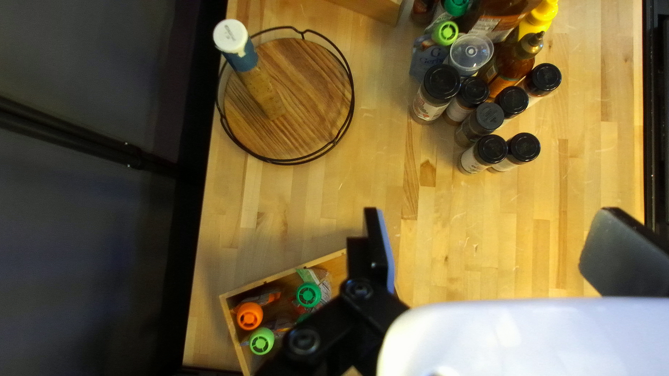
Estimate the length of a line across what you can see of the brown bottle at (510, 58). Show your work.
Physical span ≈ 5.8 cm
Endpoints: (500, 46), (525, 74)
Span in pixels = sqrt((525 - 500)^2 + (74 - 46)^2) = 38 px
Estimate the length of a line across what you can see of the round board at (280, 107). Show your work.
Physical span ≈ 22.7 cm
Endpoints: (244, 146), (332, 53)
Span in pixels = sqrt((332 - 244)^2 + (146 - 53)^2) = 128 px
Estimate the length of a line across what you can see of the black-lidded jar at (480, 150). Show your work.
Physical span ≈ 4.1 cm
Endpoints: (476, 142), (489, 166)
Span in pixels = sqrt((489 - 476)^2 + (166 - 142)^2) = 27 px
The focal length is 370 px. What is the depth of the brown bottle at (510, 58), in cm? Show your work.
Distance = focal length * physical span / span in pixels = 370 * 5.8 / 38 = 56.5 cm
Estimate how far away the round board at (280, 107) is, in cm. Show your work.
Distance = focal length * physical span / span in pixels = 370 * 22.7 / 128 = 65.6 cm
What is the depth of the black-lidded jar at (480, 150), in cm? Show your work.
Distance = focal length * physical span / span in pixels = 370 * 4.1 / 27 = 56.2 cm
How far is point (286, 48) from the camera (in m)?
0.659
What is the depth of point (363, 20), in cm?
68.5
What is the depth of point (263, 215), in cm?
65.3
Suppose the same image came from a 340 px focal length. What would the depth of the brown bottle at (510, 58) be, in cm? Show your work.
Distance = focal length * physical span / span in pixels = 340 * 5.8 / 38 = 51.9 cm
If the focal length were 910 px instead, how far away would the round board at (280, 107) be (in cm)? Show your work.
Distance = focal length * physical span / span in pixels = 910 * 22.7 / 128 = 161.4 cm
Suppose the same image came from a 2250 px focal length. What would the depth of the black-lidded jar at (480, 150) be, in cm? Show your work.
Distance = focal length * physical span / span in pixels = 2250 * 4.1 / 27 = 341.7 cm
